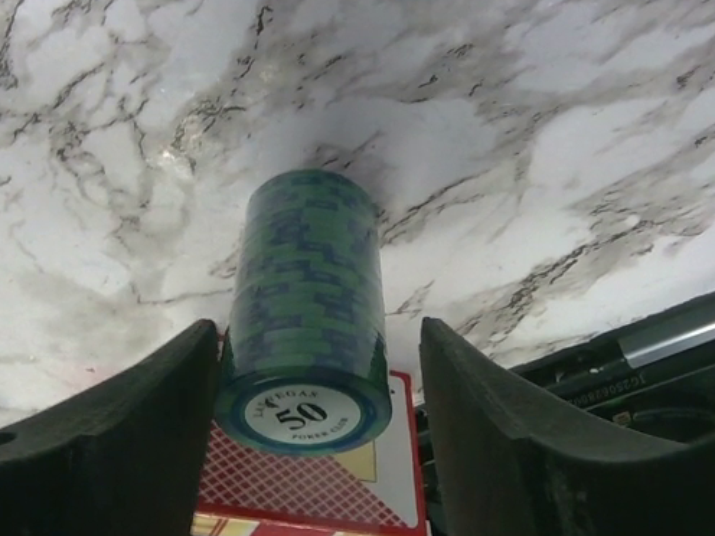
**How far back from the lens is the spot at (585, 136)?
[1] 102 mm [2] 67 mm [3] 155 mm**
[3]

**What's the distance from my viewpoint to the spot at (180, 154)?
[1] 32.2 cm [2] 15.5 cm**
[2]

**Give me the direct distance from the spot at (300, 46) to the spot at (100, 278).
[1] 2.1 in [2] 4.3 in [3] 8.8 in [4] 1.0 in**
[2]

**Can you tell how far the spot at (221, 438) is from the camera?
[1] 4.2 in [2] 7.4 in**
[2]

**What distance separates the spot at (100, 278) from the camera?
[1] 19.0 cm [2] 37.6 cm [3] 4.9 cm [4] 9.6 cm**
[1]

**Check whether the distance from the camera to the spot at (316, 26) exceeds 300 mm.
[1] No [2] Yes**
[1]

